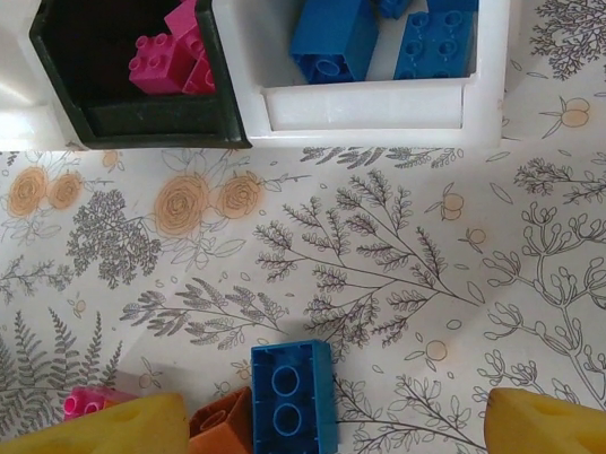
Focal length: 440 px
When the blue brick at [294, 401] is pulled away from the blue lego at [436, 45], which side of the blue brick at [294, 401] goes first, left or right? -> left
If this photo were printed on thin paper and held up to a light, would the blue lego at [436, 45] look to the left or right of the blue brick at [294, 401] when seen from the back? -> left
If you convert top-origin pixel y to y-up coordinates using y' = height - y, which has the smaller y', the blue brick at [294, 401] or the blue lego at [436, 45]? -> the blue brick
